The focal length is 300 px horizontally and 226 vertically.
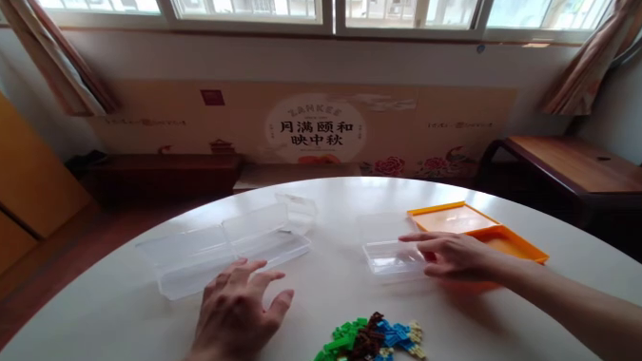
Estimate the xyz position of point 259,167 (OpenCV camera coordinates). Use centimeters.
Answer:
(-38.7, -9.6, 206.6)

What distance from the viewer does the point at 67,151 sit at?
1871 mm

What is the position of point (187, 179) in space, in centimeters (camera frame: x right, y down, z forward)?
(-76.6, 0.9, 189.9)

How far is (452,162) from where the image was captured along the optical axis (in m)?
2.081

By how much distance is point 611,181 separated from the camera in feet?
3.654

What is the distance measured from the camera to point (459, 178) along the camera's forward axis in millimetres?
2209

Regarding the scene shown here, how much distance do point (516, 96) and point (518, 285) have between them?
6.310 ft

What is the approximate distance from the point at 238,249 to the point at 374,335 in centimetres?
24.4

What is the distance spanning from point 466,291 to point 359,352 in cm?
16.0

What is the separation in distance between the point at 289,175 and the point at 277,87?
0.659 m

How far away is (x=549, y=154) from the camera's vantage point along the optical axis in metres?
1.460

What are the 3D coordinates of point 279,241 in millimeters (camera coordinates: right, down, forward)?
(-65, 131, 486)

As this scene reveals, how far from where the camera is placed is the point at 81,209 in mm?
1627

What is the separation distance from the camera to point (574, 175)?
1.191 metres

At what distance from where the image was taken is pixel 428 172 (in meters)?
2.126

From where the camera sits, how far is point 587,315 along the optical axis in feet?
0.716

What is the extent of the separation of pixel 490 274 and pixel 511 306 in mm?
69

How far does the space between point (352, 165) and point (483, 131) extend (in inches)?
34.52
